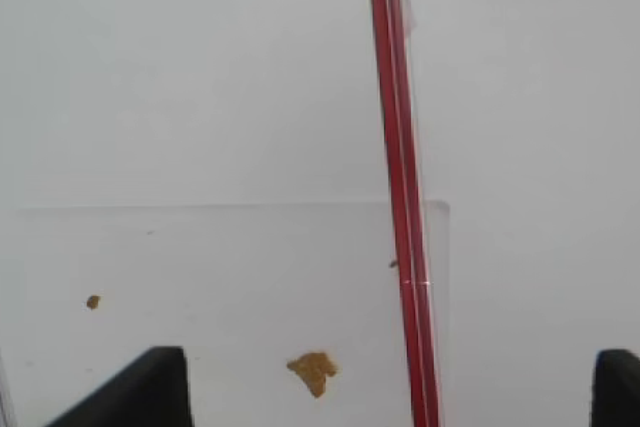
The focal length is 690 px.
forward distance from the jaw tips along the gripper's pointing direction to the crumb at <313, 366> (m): 0.127
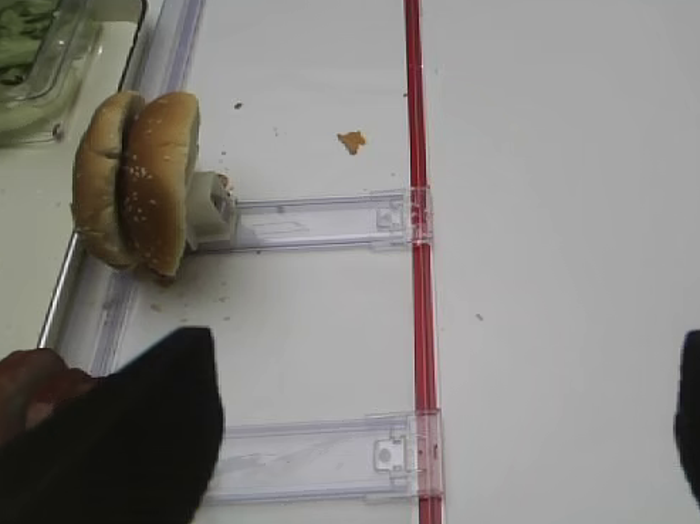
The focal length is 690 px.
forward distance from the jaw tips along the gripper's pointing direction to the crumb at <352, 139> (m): 0.326
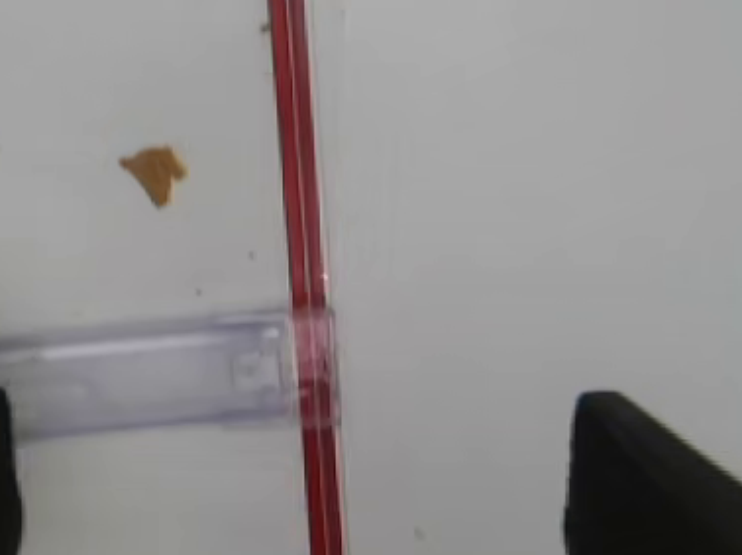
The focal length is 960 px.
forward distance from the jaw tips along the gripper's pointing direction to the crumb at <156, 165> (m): 0.162
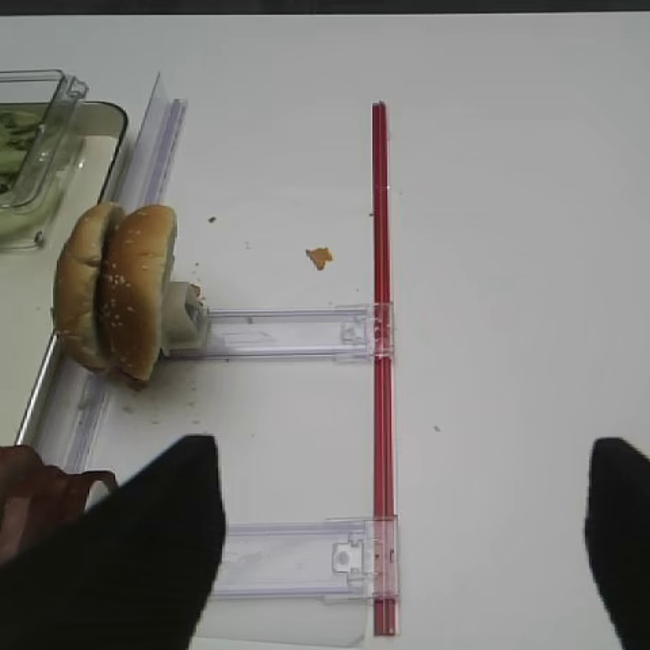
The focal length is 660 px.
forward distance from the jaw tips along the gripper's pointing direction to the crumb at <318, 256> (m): 0.325
